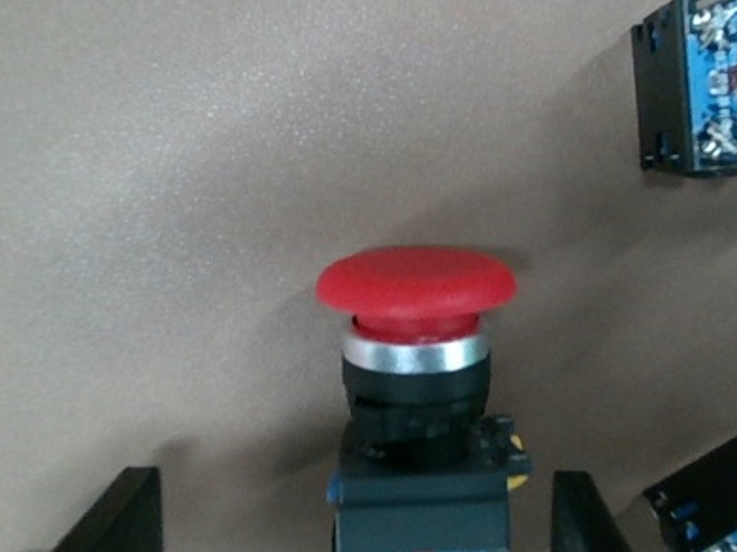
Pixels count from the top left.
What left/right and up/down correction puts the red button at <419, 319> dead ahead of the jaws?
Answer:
right 1 centimetre, up 5 centimetres
